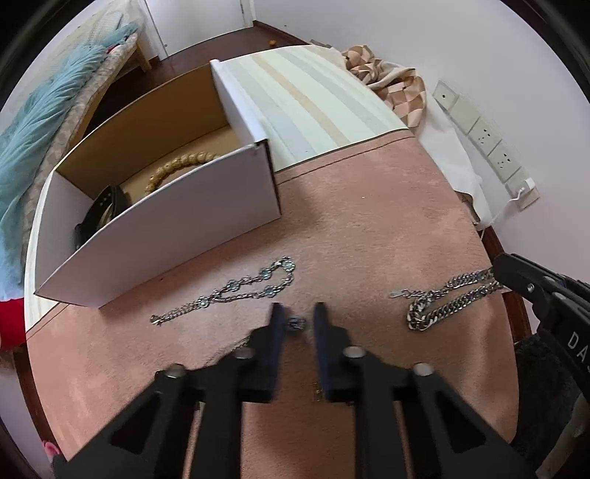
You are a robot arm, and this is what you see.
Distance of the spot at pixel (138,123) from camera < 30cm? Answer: Yes.
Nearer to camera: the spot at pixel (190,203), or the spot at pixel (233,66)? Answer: spot at pixel (190,203)
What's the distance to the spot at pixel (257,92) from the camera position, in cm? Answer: 19.8
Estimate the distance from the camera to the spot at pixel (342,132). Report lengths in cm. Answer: 17.1
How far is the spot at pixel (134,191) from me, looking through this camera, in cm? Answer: 16.2
